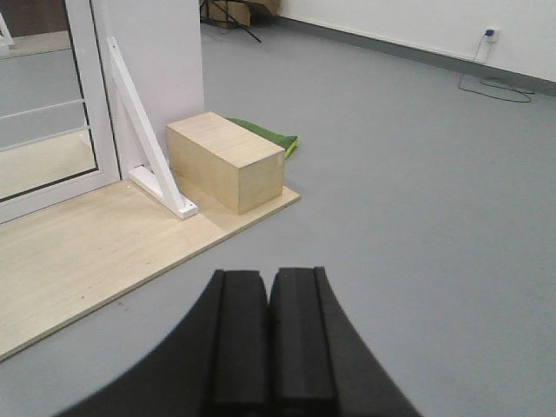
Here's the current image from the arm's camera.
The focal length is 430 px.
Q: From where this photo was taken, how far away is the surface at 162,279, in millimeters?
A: From the viewpoint of this photo, the surface at 162,279 is 1332 millimeters away.
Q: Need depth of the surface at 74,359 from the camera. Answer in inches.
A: The distance between the lens and the surface at 74,359 is 42.8 inches.
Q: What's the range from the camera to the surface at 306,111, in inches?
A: The depth of the surface at 306,111 is 100.3 inches.
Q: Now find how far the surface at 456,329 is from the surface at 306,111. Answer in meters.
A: The estimated distance from the surface at 456,329 to the surface at 306,111 is 1.611 meters.
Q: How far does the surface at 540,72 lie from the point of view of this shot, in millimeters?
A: The distance from the camera to the surface at 540,72 is 2956 millimeters.
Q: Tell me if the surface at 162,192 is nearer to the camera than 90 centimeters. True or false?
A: False.
